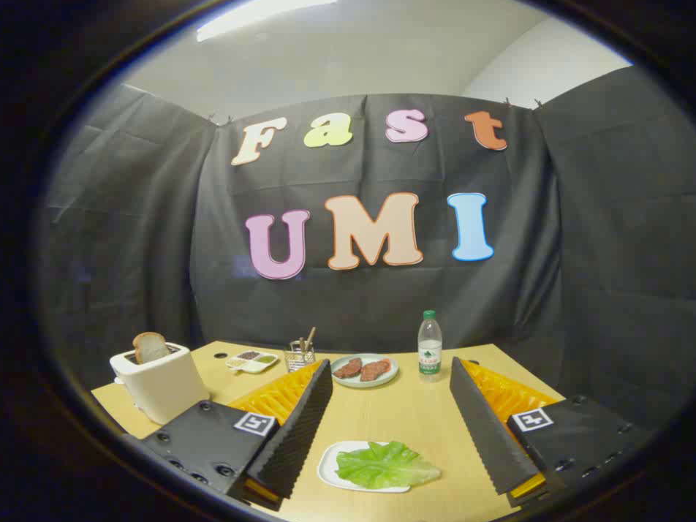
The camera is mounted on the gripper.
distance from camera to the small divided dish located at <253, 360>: 73.9 centimetres.
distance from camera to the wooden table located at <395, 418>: 39.4 centimetres.
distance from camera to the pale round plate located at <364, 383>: 54.1 centimetres.
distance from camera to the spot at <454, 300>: 86.2 centimetres.
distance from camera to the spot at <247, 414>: 7.0 centimetres.
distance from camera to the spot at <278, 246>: 101.8 centimetres.
